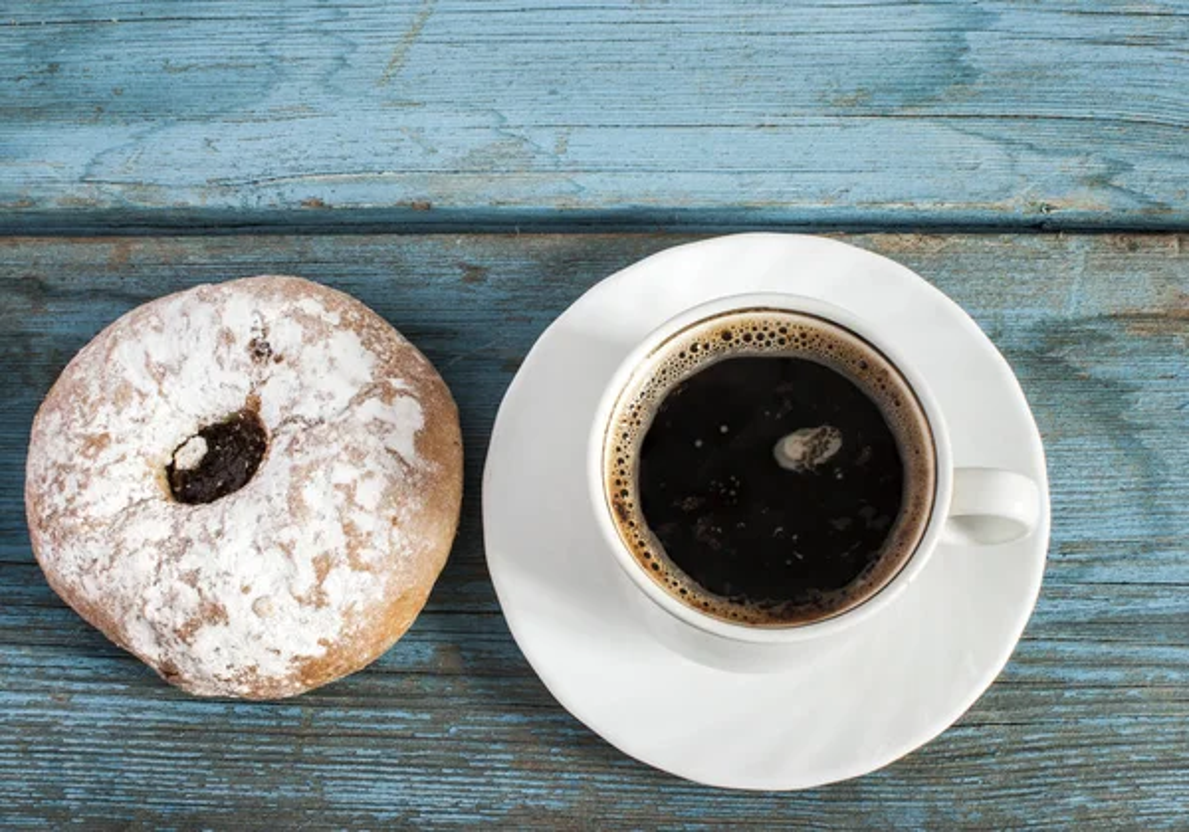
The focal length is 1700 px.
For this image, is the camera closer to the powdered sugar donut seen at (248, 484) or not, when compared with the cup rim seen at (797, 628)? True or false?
False.

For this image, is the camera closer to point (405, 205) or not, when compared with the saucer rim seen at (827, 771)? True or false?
False.

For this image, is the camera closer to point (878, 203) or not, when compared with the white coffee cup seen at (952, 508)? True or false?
False.

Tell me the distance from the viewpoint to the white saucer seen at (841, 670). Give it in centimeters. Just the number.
42.8

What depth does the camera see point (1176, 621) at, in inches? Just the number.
18.6

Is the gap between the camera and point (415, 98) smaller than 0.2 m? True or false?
False.

